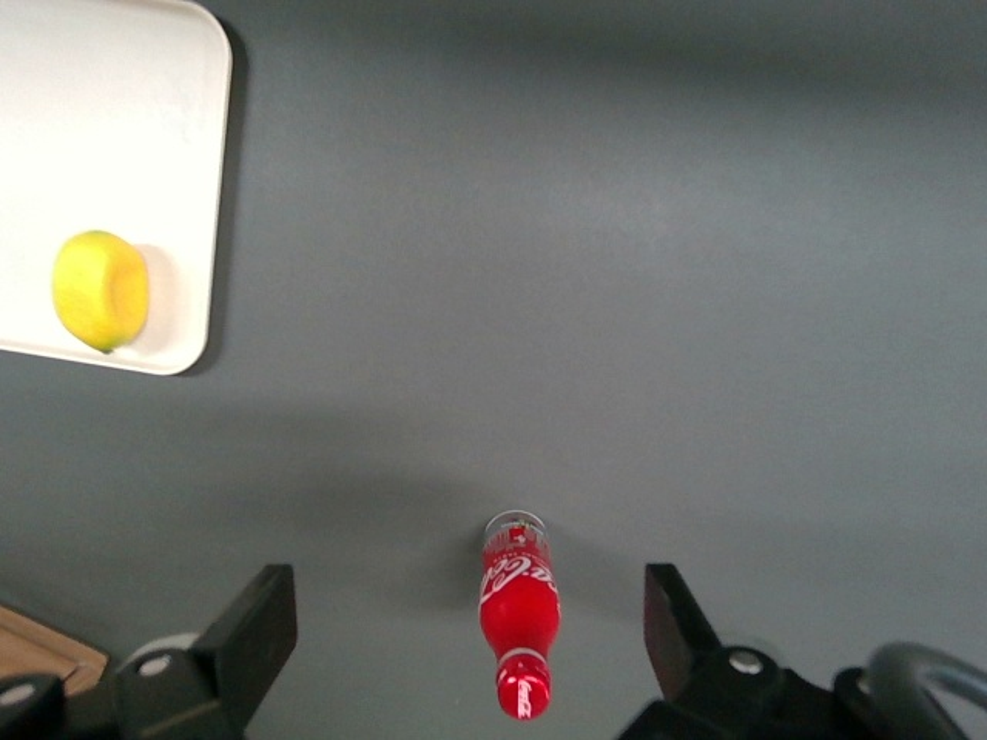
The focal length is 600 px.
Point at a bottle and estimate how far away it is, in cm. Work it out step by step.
Location: (518, 594)
Edge pixels: (480, 615), (559, 615)
Size in pixels = 559 - 480 = 79 px
Real size: about 4.7 cm
Depth = focal length * real size / size in pixels = 600 * 4.7 / 79 = 35.7 cm
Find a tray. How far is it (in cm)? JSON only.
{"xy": [114, 85], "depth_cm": 42.9}
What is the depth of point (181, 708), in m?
0.08
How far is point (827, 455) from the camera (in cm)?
47.2
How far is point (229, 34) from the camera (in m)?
0.42
